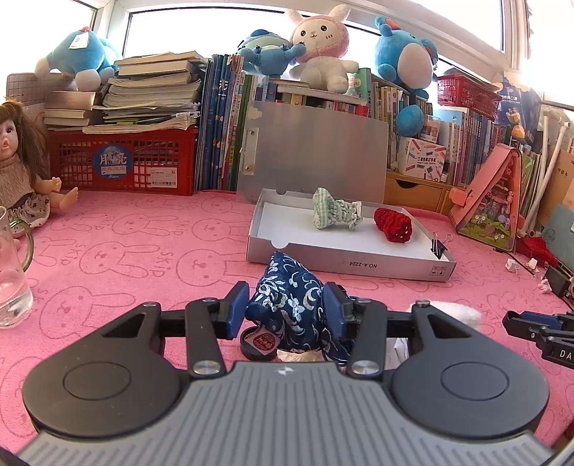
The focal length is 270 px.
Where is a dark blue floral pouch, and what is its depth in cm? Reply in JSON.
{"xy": [291, 305], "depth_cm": 13.6}
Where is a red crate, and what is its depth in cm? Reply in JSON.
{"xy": [122, 165], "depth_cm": 49.1}
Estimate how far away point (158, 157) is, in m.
0.496
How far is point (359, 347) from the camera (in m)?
0.070
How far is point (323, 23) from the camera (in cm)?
53.5
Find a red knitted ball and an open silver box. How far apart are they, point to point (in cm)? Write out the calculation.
Red knitted ball: pixel (393, 226), depth ~ 44.5 cm
Open silver box: pixel (344, 253), depth ~ 32.7 cm
Gap in the image plane ~ 11.9 cm
Depth gap = 44.5 - 32.7 = 11.8 cm
Distance = sqrt(gap in the image plane**2 + depth gap**2) = sqrt(11.9**2 + 11.8**2) = 16.8 cm
